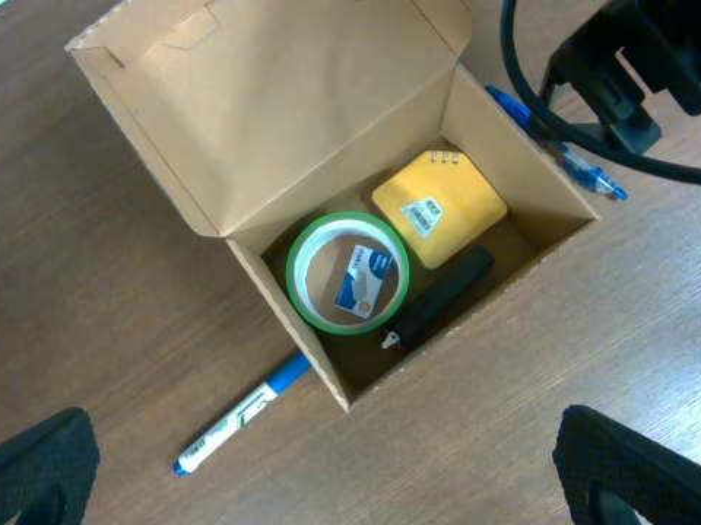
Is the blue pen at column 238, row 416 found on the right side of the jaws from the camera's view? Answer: nope
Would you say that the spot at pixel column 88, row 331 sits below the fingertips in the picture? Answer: Nope.
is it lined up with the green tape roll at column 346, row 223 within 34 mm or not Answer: nope
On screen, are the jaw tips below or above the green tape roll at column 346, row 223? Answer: The jaw tips appear below the green tape roll at column 346, row 223 in the image.
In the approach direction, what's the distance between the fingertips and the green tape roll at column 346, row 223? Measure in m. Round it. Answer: Roughly 0.26 m ahead of the tips.
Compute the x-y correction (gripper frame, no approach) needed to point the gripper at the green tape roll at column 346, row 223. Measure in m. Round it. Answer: It's 0.01 m to the right and 0.06 m down.
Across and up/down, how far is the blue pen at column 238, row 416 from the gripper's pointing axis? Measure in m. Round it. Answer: Aligning the claw with the blue pen at column 238, row 416 in the gripper's own frame takes 0.07 m to the left and 0.20 m down.
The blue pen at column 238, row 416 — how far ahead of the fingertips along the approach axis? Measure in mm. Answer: Around 210 mm to go.
